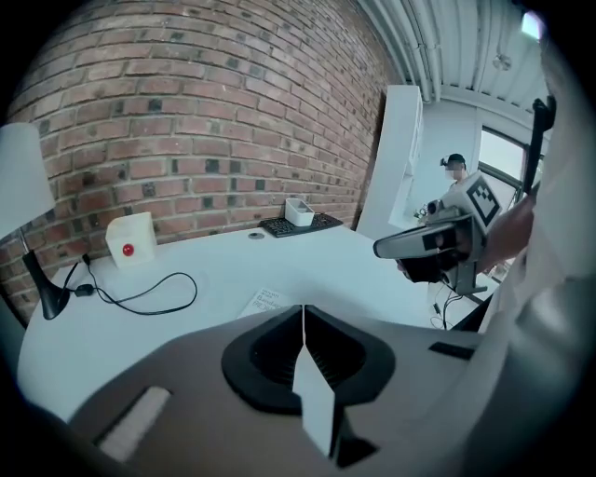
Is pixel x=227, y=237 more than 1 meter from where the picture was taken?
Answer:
No.
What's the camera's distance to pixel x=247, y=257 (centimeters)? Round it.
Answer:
37 centimeters.
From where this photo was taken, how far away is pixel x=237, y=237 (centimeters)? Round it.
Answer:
46 centimeters.
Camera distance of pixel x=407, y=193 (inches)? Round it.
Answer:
55 inches.
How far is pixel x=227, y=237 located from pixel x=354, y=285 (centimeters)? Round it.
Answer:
43 centimeters.
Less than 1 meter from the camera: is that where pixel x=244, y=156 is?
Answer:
Yes.
